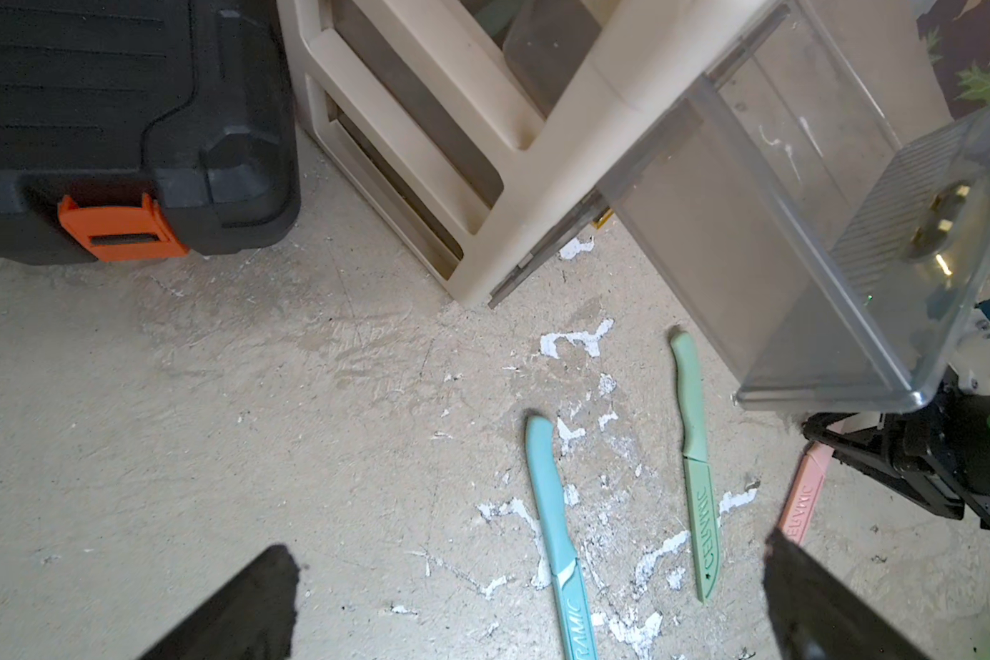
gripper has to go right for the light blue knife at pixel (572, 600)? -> Yes
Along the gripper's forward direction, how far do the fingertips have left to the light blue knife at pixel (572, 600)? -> 12.1 cm
